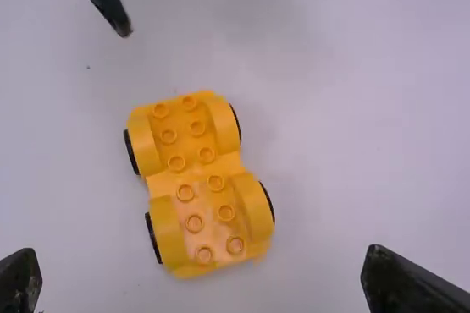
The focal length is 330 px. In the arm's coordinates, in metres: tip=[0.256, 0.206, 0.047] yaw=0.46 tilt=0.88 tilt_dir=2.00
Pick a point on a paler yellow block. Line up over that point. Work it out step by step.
Paler yellow block: at (211, 216)
Going straight down, the gripper lands at: (198, 277)
Gap right in the image ≈ 0.006 m
Gap up in the image ≈ 0.028 m
Image right, in the arm's axes = (cos(yaw), sin(yaw)) = (cos(0.46), sin(0.46)) = (0.896, 0.444)
Image up, in the arm's axes = (-sin(yaw), cos(yaw)) = (-0.444, 0.896)
Move = gap right × image right + gap up × image up = 0.006 × (0.896, 0.444) + 0.028 × (-0.444, 0.896) = (-0.007, 0.028) m
New position = tip + move = (0.256, 0.206) + (-0.007, 0.028) = (0.249, 0.234) m
Distance to move = √((-0.007)² + 0.028²) = 0.029 m
Already lined up (within 0.02 m)? 0.029 ≥ 0.02, so no
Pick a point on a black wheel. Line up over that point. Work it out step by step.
Black wheel: at (126, 134)
Going straight down, the gripper lands at: (198, 277)
Gap right in the image ≈ -0.039 m
Gap up in the image ≈ 0.072 m
Image right, in the arm's axes = (cos(yaw), sin(yaw)) = (cos(0.46), sin(0.46)) = (0.896, 0.444)
Image up, in the arm's axes = (-sin(yaw), cos(yaw)) = (-0.444, 0.896)
Move = gap right × image right + gap up × image up = -0.039 × (0.896, 0.444) + 0.072 × (-0.444, 0.896) = (-0.067, 0.047) m
New position = tip + move = (0.256, 0.206) + (-0.067, 0.047) = (0.189, 0.253) m
Distance to move = √((-0.067)² + 0.047²) = 0.082 m
Already lined up (within 0.02 m)? 0.082 ≥ 0.02, so no
